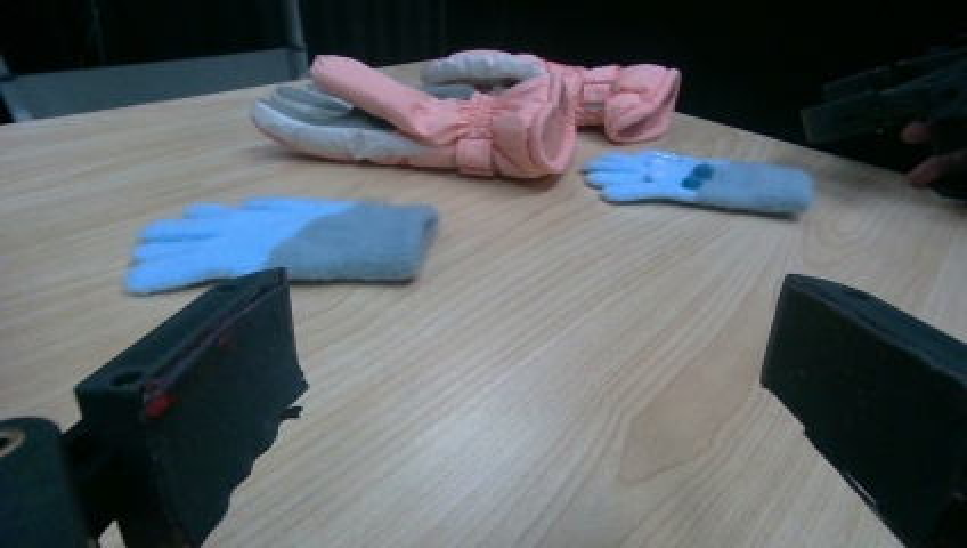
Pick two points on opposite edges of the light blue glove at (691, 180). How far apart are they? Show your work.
True span ≈ 13.2 cm
Edges: (586, 173), (811, 190)
Apparent span = √((811 − 586)² + (190 − 173)²) = 226 px
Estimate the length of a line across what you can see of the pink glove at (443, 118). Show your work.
True span ≈ 21.0 cm
Edges: (259, 102), (573, 130)
Apparent span = √((573 − 259)² + (130 − 102)²) = 315 px
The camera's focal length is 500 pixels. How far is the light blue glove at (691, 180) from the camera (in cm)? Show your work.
Depth = focal length × true span / apparent span = 500 × 13.2 / 226 = 29.2 cm
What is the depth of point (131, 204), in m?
0.271
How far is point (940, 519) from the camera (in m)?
0.060
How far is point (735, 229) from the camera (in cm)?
27.9
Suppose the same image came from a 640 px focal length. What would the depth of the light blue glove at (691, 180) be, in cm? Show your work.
Depth = focal length × true span / apparent span = 640 × 13.2 / 226 = 37.4 cm
